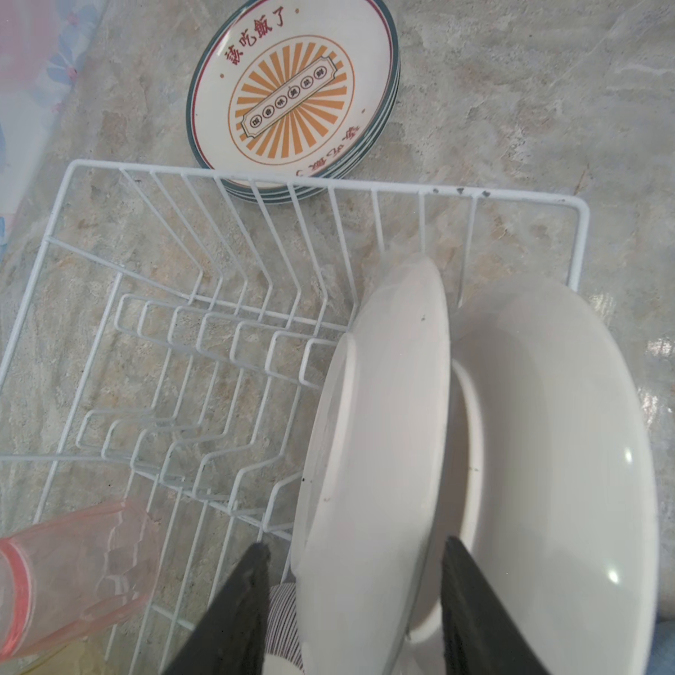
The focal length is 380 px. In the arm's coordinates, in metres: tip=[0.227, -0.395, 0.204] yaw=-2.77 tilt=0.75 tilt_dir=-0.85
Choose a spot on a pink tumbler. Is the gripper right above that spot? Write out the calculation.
Pink tumbler: at (64, 577)
Going straight down, the gripper lands at: (365, 543)
Error right in the image ≈ -0.214 m
Error up in the image ≈ -0.048 m
Image right, in the arm's axes = (cos(yaw), sin(yaw)) = (cos(-2.77), sin(-2.77)) = (-0.932, -0.363)
Image up, in the arm's axes = (-sin(yaw), cos(yaw)) = (0.363, -0.932)
Move = error right × image right + error up × image up = -0.214 × (-0.932, -0.363) + (-0.048) × (0.363, -0.932) = (0.182, 0.122) m
Goal = tip + move = (0.227, -0.395) + (0.182, 0.122) = (0.409, -0.273) m
Length of the move = √(0.182² + 0.122²) = 0.219 m
Lined up (within 0.02 m)? 0.219 ≥ 0.02, so no
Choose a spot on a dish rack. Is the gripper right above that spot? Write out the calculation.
Dish rack: at (192, 301)
Going straight down, the gripper lands at: (365, 543)
Error right in the image ≈ -0.208 m
Error up in the image ≈ 0.151 m
Image right, in the arm's axes = (cos(yaw), sin(yaw)) = (cos(-2.77), sin(-2.77)) = (-0.932, -0.363)
Image up, in the arm's axes = (-sin(yaw), cos(yaw)) = (0.363, -0.932)
Move = error right × image right + error up × image up = -0.208 × (-0.932, -0.363) + 0.151 × (0.363, -0.932) = (0.249, -0.065) m
Goal = tip + move = (0.227, -0.395) + (0.249, -0.065) = (0.476, -0.460) m
Length of the move = √(0.249² + (-0.065)²) = 0.257 m
Lined up (within 0.02 m)? 0.257 ≥ 0.02, so no
